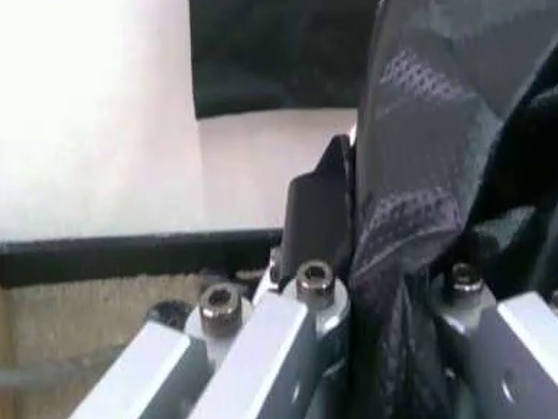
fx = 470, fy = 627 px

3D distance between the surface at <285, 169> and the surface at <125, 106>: 7.0 in
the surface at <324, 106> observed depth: 17.5 in
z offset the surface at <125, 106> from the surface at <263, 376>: 15.4 in
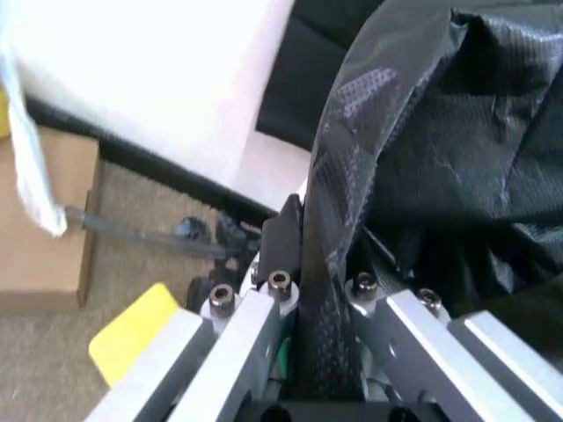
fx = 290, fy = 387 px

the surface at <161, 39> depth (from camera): 14.3 in
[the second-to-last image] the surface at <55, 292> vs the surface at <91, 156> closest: the surface at <91, 156>
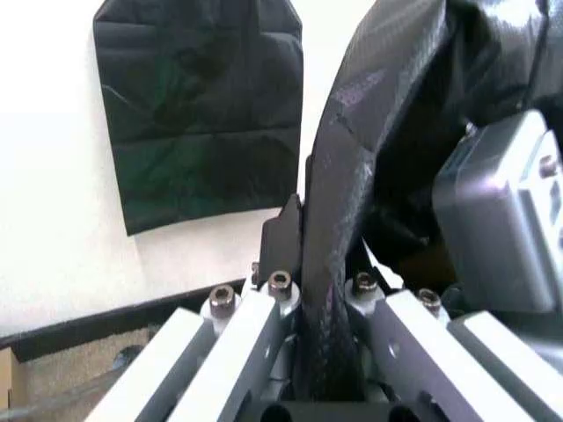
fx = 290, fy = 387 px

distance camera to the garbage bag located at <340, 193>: 3.4 in
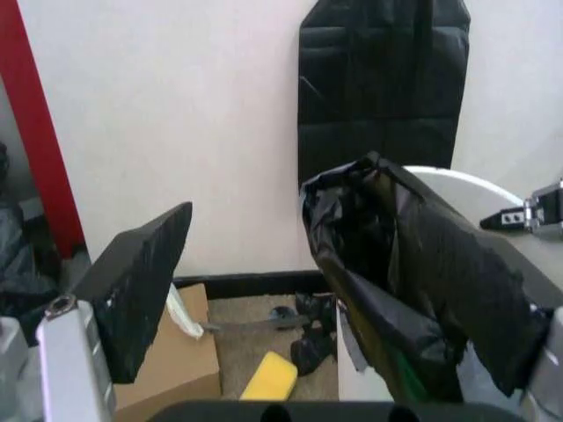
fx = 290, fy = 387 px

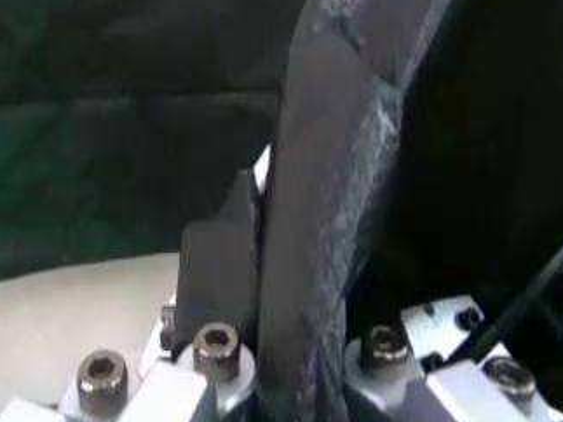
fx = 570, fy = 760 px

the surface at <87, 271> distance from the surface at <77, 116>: 5.7 in
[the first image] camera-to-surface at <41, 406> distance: 19.5 in
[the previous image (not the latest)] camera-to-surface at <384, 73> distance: 19.9 in
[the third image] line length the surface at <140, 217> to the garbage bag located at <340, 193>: 17.7 in
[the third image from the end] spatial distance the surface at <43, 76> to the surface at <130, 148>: 4.8 in
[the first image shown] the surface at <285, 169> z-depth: 21.1 in
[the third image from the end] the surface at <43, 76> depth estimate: 14.9 in
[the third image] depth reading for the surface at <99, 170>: 17.7 in
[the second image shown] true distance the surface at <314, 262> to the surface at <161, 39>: 14.4 in
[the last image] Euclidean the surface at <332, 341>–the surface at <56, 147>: 15.9 in
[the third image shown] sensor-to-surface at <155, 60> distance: 15.7 in
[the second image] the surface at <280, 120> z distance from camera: 14.8 in
